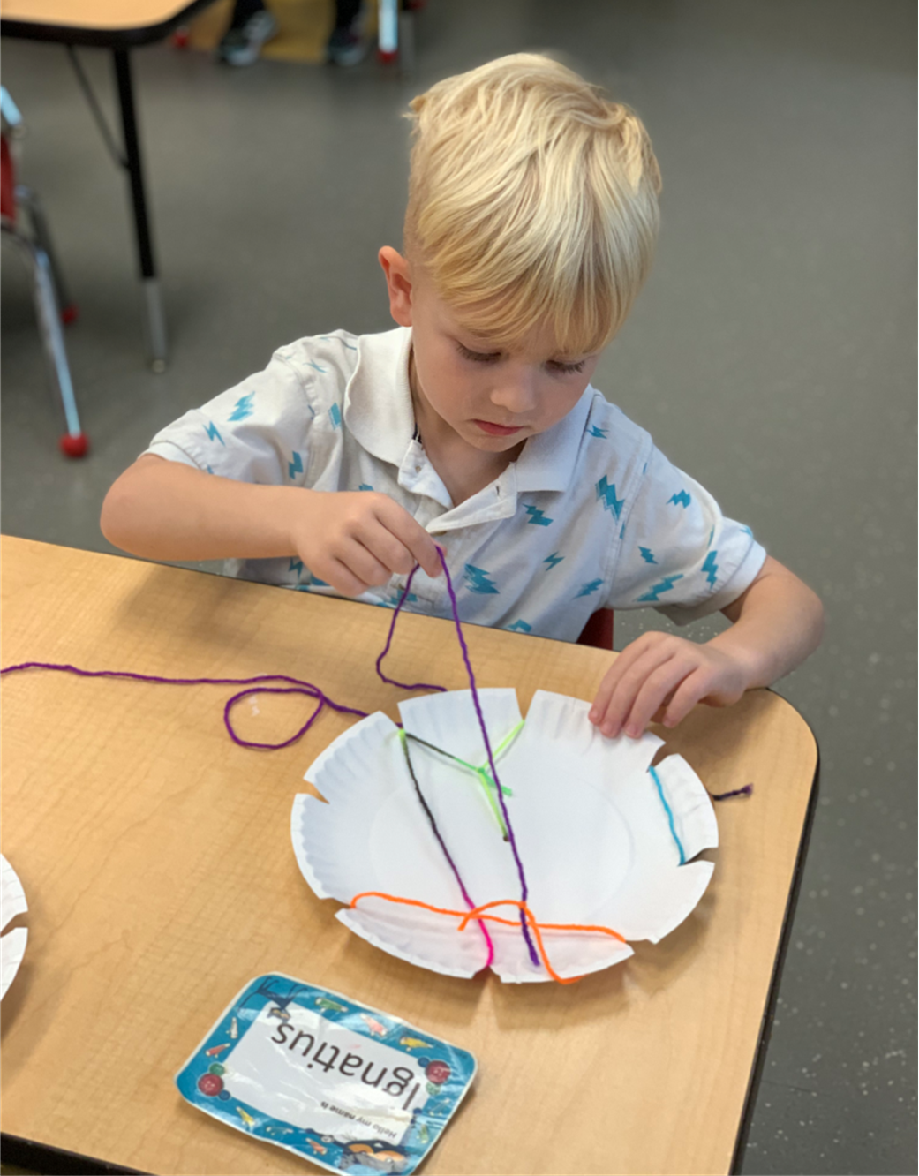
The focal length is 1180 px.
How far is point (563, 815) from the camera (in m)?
0.688
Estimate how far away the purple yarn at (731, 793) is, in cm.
71.8
